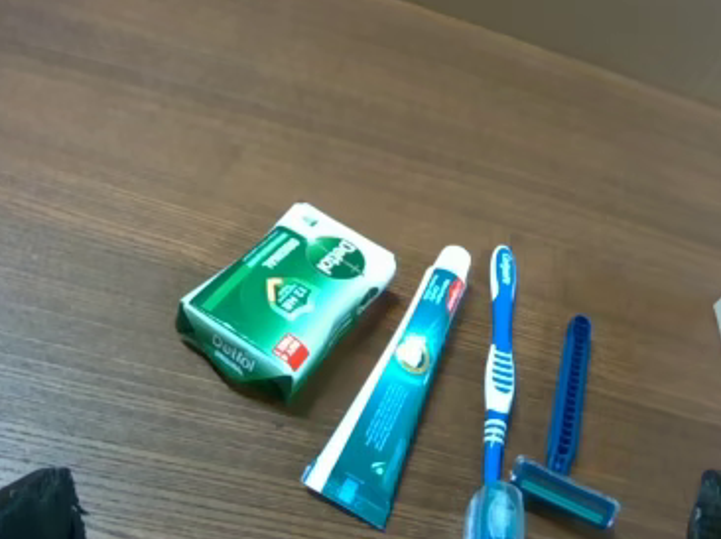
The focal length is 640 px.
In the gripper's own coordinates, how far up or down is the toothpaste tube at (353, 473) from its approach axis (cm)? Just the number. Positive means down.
9.8
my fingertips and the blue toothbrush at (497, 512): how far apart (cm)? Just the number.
14.9
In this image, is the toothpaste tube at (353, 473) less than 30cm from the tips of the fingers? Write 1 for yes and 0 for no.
1
